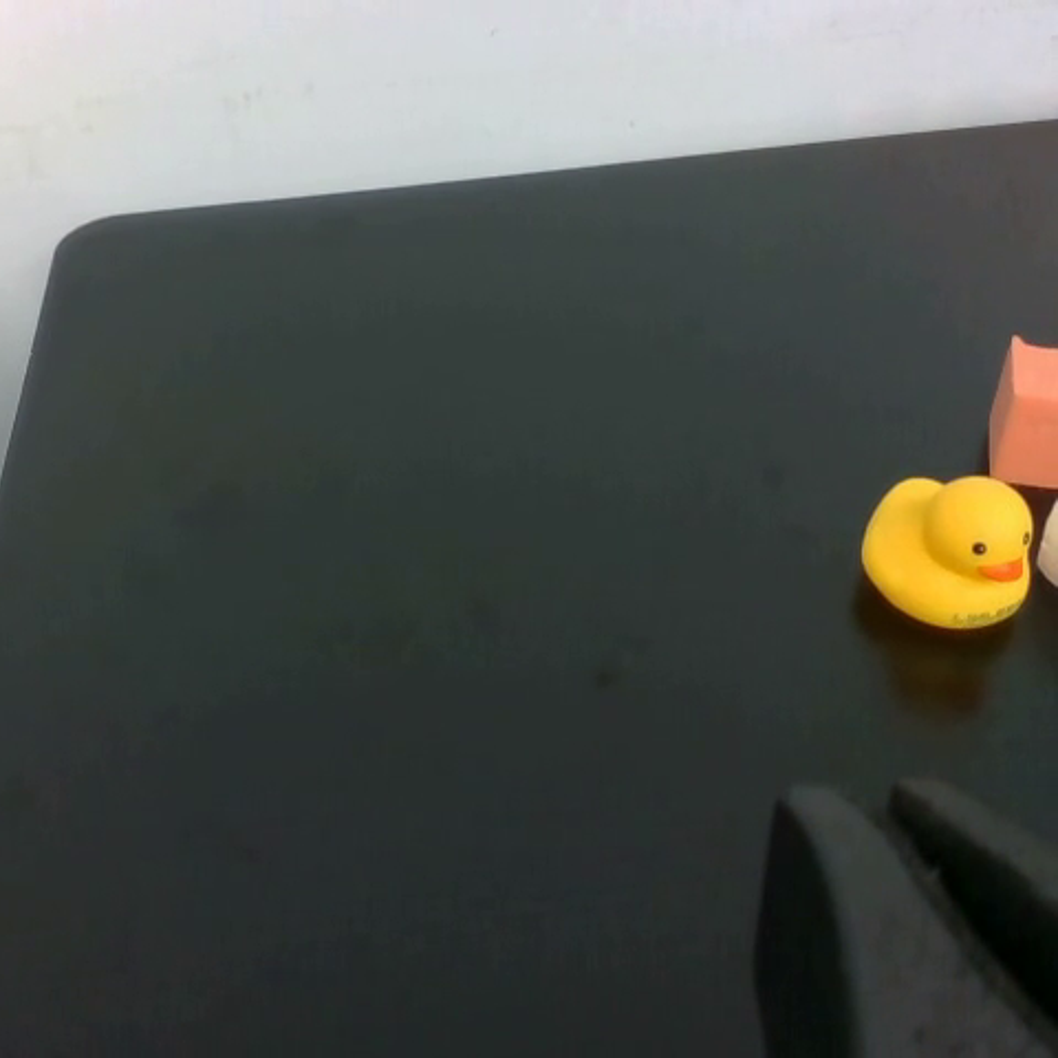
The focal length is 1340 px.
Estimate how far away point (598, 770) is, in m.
0.364
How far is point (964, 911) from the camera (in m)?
0.095
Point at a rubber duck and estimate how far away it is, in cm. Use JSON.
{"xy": [942, 545], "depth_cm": 37.5}
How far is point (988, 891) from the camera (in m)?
0.097
